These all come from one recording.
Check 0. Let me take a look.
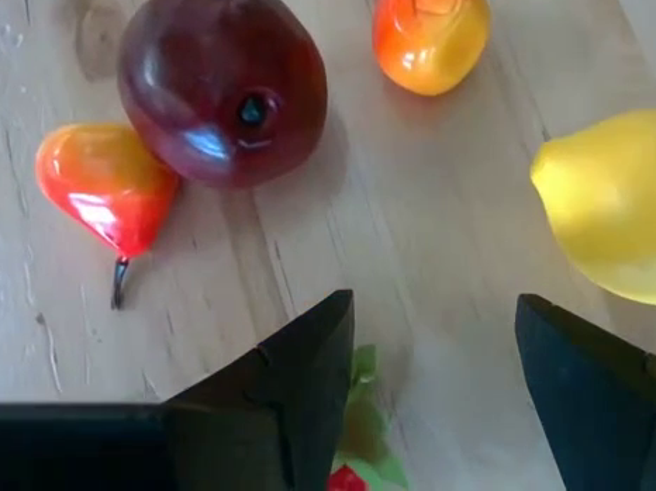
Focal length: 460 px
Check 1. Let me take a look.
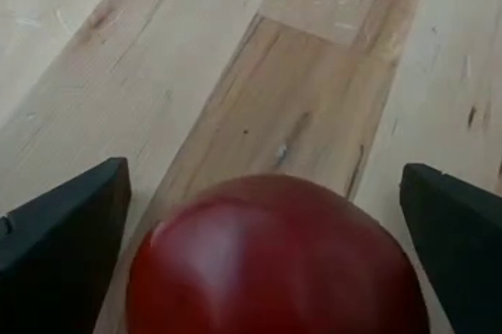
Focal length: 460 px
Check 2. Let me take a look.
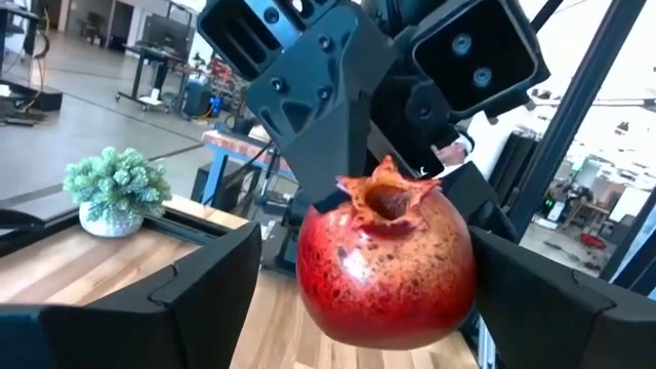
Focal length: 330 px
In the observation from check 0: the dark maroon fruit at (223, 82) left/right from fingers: 0.046 m to the left
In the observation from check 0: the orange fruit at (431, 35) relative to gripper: 0.001 m to the left, then 0.065 m up, then 0.026 m forward
